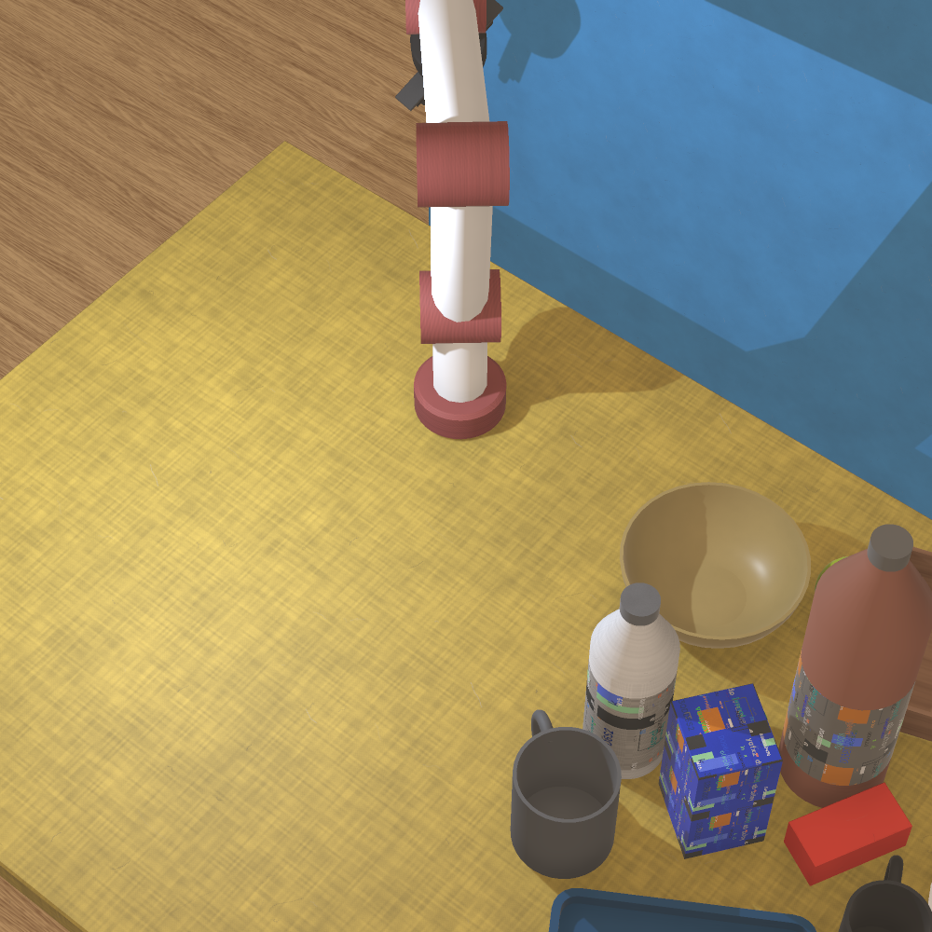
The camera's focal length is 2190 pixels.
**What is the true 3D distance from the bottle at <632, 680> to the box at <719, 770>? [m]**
0.09 m

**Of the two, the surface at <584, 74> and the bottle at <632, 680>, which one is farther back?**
The surface at <584, 74> lies farther out.

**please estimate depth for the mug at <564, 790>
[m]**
Estimated at 1.76 m.

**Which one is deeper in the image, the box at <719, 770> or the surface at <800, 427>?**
the surface at <800, 427>

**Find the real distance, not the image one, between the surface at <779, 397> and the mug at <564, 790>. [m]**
Approximately 0.74 m.

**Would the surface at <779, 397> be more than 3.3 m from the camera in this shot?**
Nope

